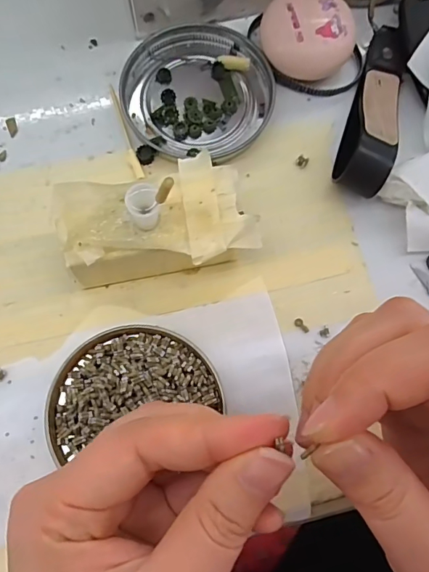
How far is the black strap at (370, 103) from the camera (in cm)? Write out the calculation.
Edges: (398, 31), (351, 191)
Physical size ≈ 8.5 cm
Apparent size = √((398 − 351)² + (191 − 31)²) = 167 px
Focal length ≈ 450 px
Distance from the camera = focal length × physical size ÷ apparent size = 450 × 8.5 ÷ 167 = 22.9 cm
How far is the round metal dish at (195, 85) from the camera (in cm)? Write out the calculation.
Edges: (118, 93), (275, 93)
Physical size ≈ 8.4 cm
Apparent size = 275 − 118 = 157 px
Distance from the camera = focal length × physical size ÷ apparent size = 450 × 8.4 ÷ 157 = 24.1 cm
